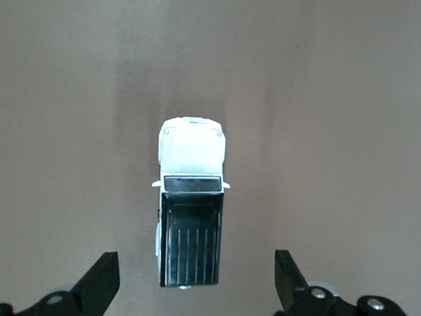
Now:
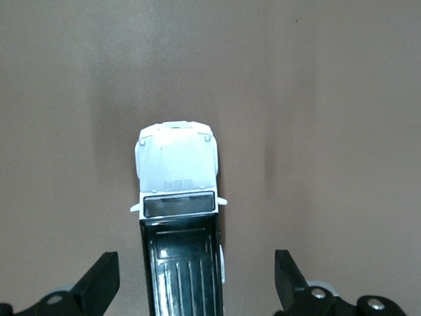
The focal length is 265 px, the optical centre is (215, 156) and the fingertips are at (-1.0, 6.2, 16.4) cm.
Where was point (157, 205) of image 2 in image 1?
[175, 183]
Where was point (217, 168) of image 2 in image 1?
[223, 158]
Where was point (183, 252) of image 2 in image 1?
[194, 222]
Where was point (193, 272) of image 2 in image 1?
[199, 238]
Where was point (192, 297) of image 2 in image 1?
[196, 259]
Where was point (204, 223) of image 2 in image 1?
[212, 200]
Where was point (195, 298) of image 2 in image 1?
[198, 259]
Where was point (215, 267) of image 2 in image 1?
[217, 235]
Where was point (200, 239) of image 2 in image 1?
[208, 212]
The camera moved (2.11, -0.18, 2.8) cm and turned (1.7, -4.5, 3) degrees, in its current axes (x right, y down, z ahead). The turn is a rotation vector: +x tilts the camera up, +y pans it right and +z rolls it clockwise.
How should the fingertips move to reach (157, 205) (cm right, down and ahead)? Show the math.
Match in image 1: (175, 183)
Lens distortion: small
Without the rotation = (175, 183) rotated by (-1.7, 4.5, -3) degrees = (198, 192)
Disparity in x = 198 - 157 = 41 px
Pixels from centre = 198 - 215 = -17 px
Depth = (focal length * move right - pixels from centre * move ahead) / disparity = (265 * 2.11 - (-17) * 2.8) / 41 = (559.15 - (-47.6)) / 41 = 606.75 / 41 = 14.8 cm
Right of the camera = (x - centre x) * depth / focal length = (157 - 215) * 14.8 / 265 = -3.2 cm
Down from the camera = (y - centre y) * depth / focal length = (205 - 156) * 14.8 / 265 = 2.7 cm
Offset = (right, down, depth) - fingertips = (-3.2, 2.7, 14.8) - (-1.0, 6.2, 16.4) = (-2.2, -3.5, -1.6) cm
Between the fingers? no
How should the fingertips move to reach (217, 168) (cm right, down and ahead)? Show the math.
Match in image 1: (223, 158)
Lens distortion: small
Without the rotation = (223, 158) rotated by (-1.7, 4.5, -3) degrees = (244, 165)
Disparity in x = 244 - 217 = 27 px
Pixels from centre = 244 - 215 = 29 px
Depth = (focal length * move right - pixels from centre * move ahead) / disparity = (265 * 2.11 - 29 * 2.8) / 27 = (559.15 - 81.2) / 27 = 477.95 / 27 = 17.7 cm
Right of the camera = (x - centre x) * depth / focal length = (217 - 215) * 17.7 / 265 = 0.1 cm
Down from the camera = (y - centre y) * depth / focal length = (168 - 156) * 17.7 / 265 = 0.8 cm
Offset = (right, down, depth) - fingertips = (0.1, 0.8, 17.7) - (-1.0, 6.2, 16.4) = (1.1, -5.4, 1.3) cm
Between the fingers? no
